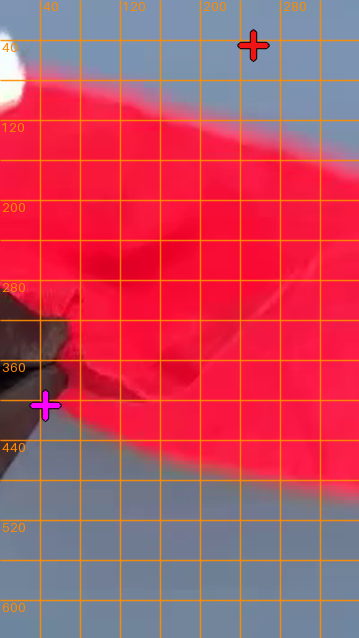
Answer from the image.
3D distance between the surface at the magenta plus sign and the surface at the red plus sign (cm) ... 41.3
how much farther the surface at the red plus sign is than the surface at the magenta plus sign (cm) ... 34.2
